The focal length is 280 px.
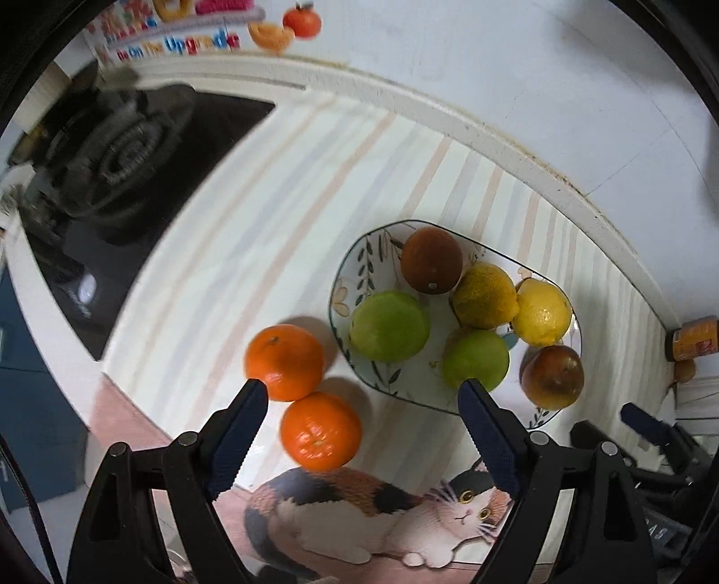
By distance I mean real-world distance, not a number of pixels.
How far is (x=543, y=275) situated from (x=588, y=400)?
18.0 centimetres

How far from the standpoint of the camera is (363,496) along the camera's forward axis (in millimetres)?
213

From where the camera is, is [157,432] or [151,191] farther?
[151,191]

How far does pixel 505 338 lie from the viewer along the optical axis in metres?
0.250

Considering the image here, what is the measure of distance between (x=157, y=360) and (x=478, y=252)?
33.9 cm

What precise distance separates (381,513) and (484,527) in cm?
12.8

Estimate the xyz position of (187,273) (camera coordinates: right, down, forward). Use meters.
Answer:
(-0.178, -0.032, 0.239)

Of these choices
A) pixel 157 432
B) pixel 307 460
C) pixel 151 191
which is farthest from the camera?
pixel 151 191

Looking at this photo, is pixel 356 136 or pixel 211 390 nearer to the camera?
pixel 211 390

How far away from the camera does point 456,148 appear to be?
0.306 m

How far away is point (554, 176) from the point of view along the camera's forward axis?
269 mm

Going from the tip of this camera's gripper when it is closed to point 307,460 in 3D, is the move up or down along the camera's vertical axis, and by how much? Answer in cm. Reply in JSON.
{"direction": "down", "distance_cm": 7.8}

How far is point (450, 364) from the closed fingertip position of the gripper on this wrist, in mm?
98

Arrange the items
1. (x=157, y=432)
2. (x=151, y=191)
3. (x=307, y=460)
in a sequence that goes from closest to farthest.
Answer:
(x=307, y=460)
(x=157, y=432)
(x=151, y=191)

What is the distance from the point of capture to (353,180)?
27.9 cm

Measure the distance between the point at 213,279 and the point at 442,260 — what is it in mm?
211

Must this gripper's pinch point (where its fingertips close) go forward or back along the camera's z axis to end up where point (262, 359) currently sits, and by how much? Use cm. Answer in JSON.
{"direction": "forward", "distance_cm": 5.1}

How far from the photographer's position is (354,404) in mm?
232

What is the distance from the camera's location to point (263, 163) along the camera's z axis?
274 millimetres

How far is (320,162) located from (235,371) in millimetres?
238

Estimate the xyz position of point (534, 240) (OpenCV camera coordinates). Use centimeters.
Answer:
(21.6, -8.1, 29.0)

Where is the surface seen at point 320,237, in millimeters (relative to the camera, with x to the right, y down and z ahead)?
(-40, -65, 261)

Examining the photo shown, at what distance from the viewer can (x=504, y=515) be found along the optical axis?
0.215 metres

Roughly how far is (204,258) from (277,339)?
13.4 cm

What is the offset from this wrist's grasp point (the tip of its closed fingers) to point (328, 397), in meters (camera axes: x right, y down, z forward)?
(-0.025, 0.034, 0.065)

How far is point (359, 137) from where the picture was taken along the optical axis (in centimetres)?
29.4
